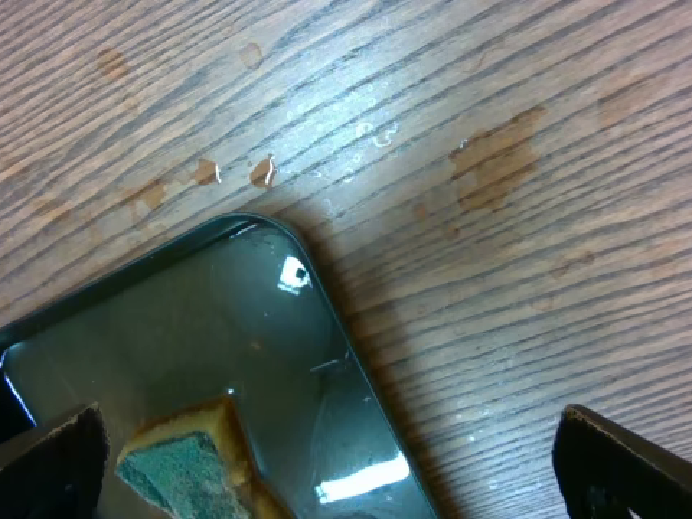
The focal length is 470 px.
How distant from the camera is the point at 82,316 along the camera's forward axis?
219mm

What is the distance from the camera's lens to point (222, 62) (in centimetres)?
18.8

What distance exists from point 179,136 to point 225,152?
0.02 meters

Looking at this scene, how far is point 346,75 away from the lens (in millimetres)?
186

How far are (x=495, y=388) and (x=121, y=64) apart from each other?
0.701 feet

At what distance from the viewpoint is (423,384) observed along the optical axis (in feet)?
0.70

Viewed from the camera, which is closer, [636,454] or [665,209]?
[636,454]

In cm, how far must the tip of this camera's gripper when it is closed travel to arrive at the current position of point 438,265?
11.8

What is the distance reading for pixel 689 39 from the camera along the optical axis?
17.3 cm

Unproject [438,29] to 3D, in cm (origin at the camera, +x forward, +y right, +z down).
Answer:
(17.9, 3.5, -8.8)

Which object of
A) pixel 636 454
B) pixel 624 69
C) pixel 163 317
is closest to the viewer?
pixel 636 454

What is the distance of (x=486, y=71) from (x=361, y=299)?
4.12 inches

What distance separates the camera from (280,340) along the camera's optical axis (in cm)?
21.3

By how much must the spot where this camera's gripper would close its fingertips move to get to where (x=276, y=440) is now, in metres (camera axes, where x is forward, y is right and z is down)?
(0.130, -0.030, 0.053)

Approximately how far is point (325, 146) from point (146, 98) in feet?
0.26

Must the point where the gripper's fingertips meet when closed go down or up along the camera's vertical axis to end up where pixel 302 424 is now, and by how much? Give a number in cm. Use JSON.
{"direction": "down", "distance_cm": 4.4}

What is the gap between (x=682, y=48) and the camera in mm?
174

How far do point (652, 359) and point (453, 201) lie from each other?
109 mm

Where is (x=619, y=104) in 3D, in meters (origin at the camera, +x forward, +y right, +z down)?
(0.180, 0.104, -0.059)

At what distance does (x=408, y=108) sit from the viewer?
0.19 m

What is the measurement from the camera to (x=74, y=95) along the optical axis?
0.20 meters

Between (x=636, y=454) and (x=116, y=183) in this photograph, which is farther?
(x=116, y=183)

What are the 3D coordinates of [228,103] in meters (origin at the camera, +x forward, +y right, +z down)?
(0.192, -0.049, -0.065)

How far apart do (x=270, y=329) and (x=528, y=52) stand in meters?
0.15

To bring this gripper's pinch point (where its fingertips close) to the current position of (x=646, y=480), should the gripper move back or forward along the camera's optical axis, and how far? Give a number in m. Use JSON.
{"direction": "back", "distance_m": 0.024}

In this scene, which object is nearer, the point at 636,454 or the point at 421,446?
the point at 636,454

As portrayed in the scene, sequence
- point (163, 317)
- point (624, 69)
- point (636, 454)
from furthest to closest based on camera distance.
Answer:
1. point (163, 317)
2. point (624, 69)
3. point (636, 454)
